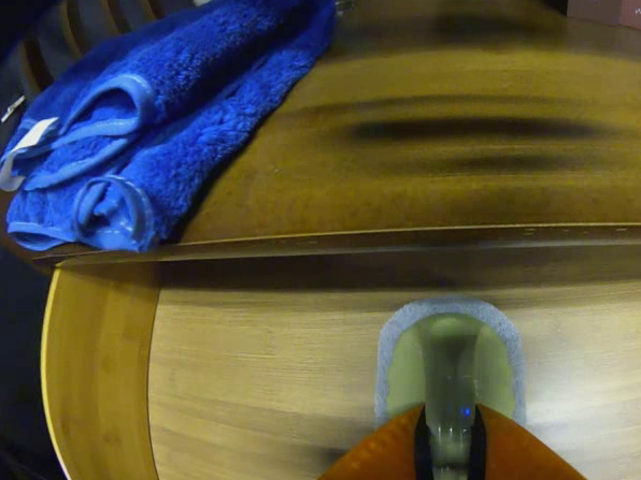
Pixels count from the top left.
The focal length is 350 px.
Question: Find the distance between point 314,59 and the camera. I need it in millimeters.
Answer: Relative to the camera, point 314,59 sits at a depth of 163 mm.

Question: What is the depth value of point 385,291 (millimeters)?
Answer: The distance from the camera to point 385,291 is 205 mm.

Question: What distance separates point 270,75 from the camera (millimeters)?
Answer: Point 270,75 has a depth from the camera of 139 mm.

Question: Camera-wise, point 319,304 or point 321,129, which is closer?
Answer: In the depth comparison of point 319,304 and point 321,129, the closer one is point 321,129.

Question: Are the camera and point 345,132 separated by more than 50 mm? Answer yes or no.
Answer: yes

Question: Quick check: how far is point 542,44 from point 314,59 (millimeters)?
Answer: Point 542,44 and point 314,59 sit about 113 mm from each other.

Question: Using depth, how far is point 345,132 from point 385,291 (millimeters)?
Answer: As the crow flies, point 345,132 to point 385,291 is 122 mm.

